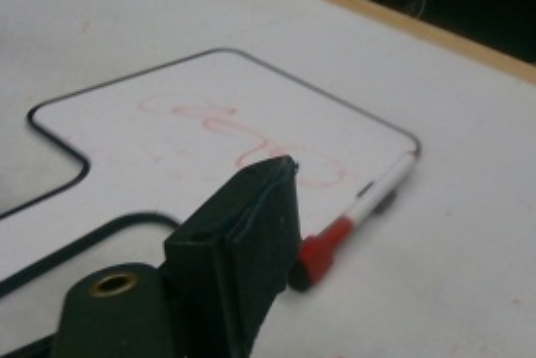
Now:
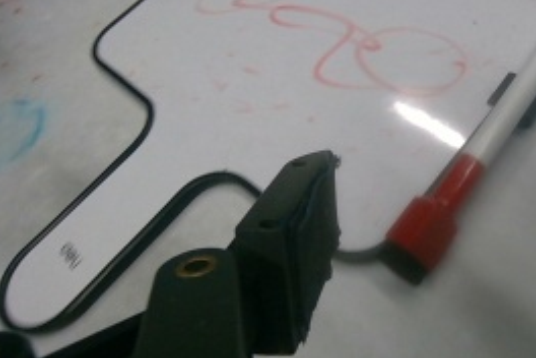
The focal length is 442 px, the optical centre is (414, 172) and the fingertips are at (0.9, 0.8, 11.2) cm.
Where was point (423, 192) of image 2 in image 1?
[316, 233]
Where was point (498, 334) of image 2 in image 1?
[357, 325]
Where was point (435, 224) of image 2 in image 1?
[321, 254]
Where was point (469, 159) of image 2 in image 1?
[346, 220]
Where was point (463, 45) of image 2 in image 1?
[343, 164]
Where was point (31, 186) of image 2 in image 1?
out of view
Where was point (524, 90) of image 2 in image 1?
[380, 189]
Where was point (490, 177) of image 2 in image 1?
[355, 236]
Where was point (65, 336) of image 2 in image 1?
out of view
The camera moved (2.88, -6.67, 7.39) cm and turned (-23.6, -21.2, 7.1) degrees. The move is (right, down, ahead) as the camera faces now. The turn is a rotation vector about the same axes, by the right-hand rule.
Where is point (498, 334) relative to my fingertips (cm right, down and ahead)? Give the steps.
Same point in image 1: (357, 325)
Lens distortion: small
With the camera's turn undone = (357, 325) rotated by (23.6, 21.2, -7.1) degrees = (531, 132)
Shift in y = 132 - 334 = -202 px
Pixels from centre = 132 - 172 = -40 px
Depth = (focal length * move down - pixels from centre * move ahead) / shift = (442 * (-6.67) - (-40) * 7.39) / (-202) = (-2948.14 - (-295.6)) / (-202) = -2652.54 / (-202) = 13.1 cm
Right of the camera = (x - centre x) * depth / focal length = (498 - 414) * 13.1 / 442 = 2.5 cm
Down from the camera = (y - centre y) * depth / focal length = (334 - 172) * 13.1 / 442 = 4.8 cm
From the fingertips = (right, down, depth) - fingertips = (2.5, 4.8, 13.1) - (0.9, 0.8, 11.2) = (1.6, 4.0, 1.9) cm
Is that point where the fingertips would close? no
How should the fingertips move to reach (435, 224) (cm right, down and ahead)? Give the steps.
Same point in image 1: (321, 254)
Lens distortion: small
With the camera's turn undone = (321, 254) rotated by (23.6, 21.2, -7.1) degrees = (488, 68)
Shift in y = 68 - 224 = -156 px
Pixels from centre = 68 - 172 = -104 px
Depth = (focal length * move down - pixels from centre * move ahead) / shift = (442 * (-6.67) - (-104) * 7.39) / (-156) = (-2948.14 - (-768.56)) / (-156) = -2179.58 / (-156) = 14.0 cm
Right of the camera = (x - centre x) * depth / focal length = (435 - 414) * 14.0 / 442 = 0.7 cm
Down from the camera = (y - centre y) * depth / focal length = (224 - 172) * 14.0 / 442 = 1.6 cm
From the fingertips = (right, down, depth) - fingertips = (0.7, 1.6, 14.0) - (0.9, 0.8, 11.2) = (-0.2, 0.8, 2.8) cm
Is that point where the fingertips would close? no
